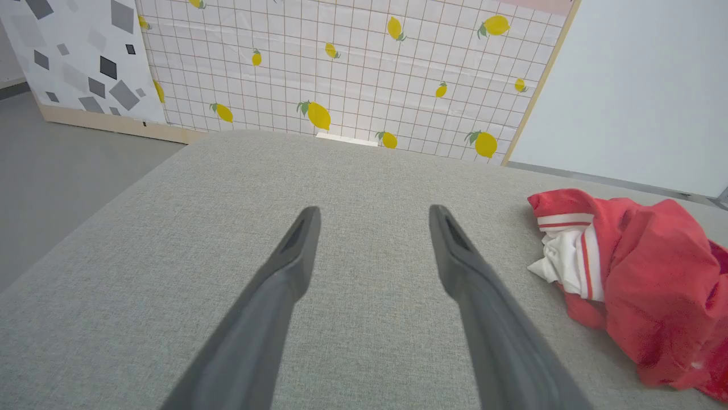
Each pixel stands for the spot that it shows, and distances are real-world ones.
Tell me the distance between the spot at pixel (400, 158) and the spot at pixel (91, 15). About 1100 millimetres
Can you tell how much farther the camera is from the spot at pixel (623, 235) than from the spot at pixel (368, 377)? About 44 millimetres
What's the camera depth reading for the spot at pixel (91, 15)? About 807 millimetres
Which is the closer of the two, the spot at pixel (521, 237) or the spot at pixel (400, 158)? The spot at pixel (521, 237)
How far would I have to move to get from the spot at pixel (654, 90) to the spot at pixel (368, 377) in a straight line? About 1436 millimetres
